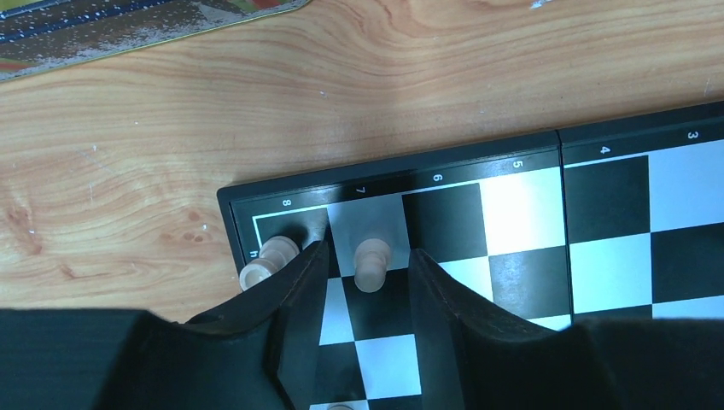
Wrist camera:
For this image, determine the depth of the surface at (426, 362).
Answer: ~10.3 cm.
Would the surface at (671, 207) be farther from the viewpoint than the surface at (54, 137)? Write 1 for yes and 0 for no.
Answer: 0
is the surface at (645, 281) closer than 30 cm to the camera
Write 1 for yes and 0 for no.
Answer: 1
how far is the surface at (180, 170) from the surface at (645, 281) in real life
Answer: ~21.0 cm.
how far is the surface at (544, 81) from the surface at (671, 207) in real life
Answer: ~7.1 cm.
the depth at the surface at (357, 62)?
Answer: ~15.6 cm.
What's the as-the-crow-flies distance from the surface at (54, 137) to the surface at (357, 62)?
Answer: ~14.9 cm.
